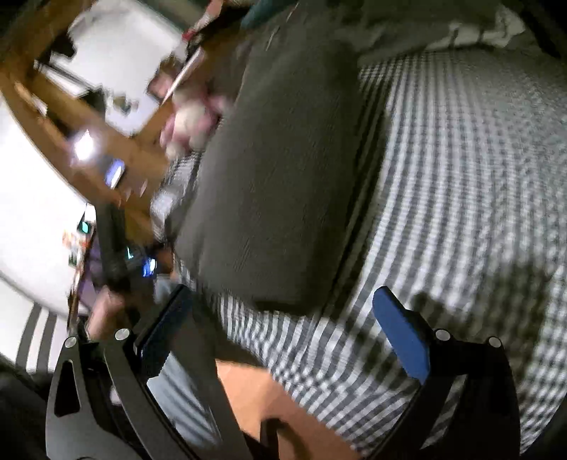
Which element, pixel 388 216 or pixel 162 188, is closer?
pixel 388 216

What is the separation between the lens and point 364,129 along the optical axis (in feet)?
0.794

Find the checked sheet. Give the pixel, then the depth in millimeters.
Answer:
(461,198), 137 millimeters

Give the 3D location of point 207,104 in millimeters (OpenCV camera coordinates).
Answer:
(-263, -439, 635)

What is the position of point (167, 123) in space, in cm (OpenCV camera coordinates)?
(-44.6, -41.2, 67.9)

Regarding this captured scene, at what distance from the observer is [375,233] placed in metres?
0.182

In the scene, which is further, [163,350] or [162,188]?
[162,188]

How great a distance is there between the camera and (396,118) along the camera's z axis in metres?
0.216

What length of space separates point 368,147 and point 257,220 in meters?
0.162

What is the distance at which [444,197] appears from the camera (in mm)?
148

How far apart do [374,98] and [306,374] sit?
38.4 cm

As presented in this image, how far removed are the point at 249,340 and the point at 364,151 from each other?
30.2 cm

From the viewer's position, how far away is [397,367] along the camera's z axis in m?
0.132

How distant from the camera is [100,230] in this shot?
8.27 inches

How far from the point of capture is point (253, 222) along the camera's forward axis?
16.5 centimetres

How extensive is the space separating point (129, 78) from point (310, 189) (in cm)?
238.1

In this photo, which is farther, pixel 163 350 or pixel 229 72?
pixel 229 72

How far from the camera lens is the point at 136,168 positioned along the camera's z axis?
2.071 feet
